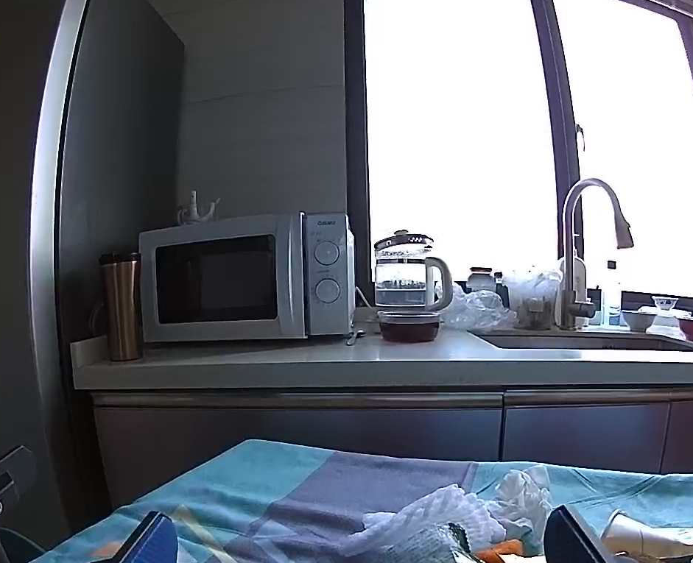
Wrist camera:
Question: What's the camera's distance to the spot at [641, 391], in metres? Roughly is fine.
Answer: 0.65 metres

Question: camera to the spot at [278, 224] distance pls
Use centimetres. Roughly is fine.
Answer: 85 centimetres

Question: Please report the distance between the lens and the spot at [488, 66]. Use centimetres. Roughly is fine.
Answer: 136 centimetres

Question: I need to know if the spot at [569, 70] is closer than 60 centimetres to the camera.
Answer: no

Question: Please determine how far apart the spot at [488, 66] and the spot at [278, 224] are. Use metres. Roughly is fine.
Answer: 1.01 metres

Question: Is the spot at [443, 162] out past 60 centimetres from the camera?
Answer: yes

